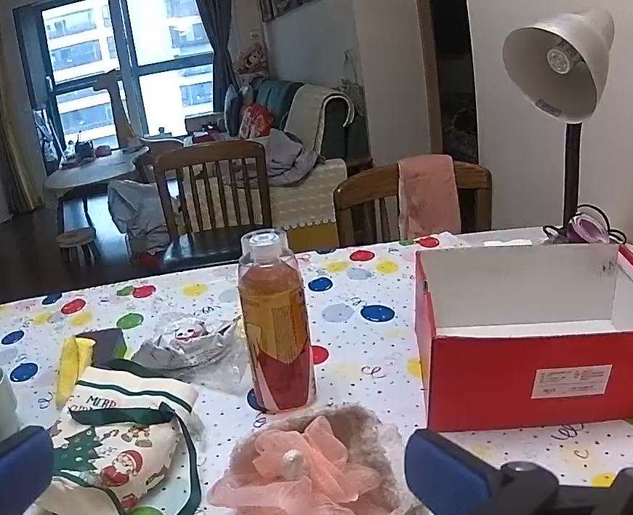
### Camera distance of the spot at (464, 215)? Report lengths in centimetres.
149.1

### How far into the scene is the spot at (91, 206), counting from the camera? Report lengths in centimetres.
428.3

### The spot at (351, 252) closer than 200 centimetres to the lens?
yes

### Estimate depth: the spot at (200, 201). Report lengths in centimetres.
221.1

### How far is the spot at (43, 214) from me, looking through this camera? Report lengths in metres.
4.492

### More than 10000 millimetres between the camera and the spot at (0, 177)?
no

